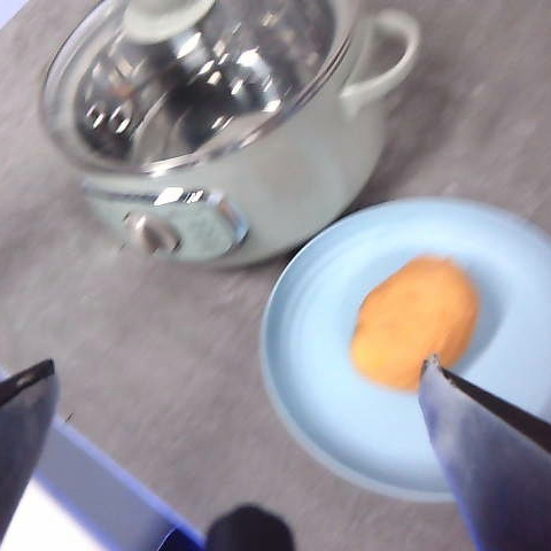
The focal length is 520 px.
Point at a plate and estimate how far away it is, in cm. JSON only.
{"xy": [347, 414], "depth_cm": 33.2}
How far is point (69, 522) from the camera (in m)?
0.37
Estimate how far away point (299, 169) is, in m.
0.33
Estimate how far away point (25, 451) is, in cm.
11.3
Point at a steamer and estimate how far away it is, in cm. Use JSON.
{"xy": [232, 172], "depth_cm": 31.5}
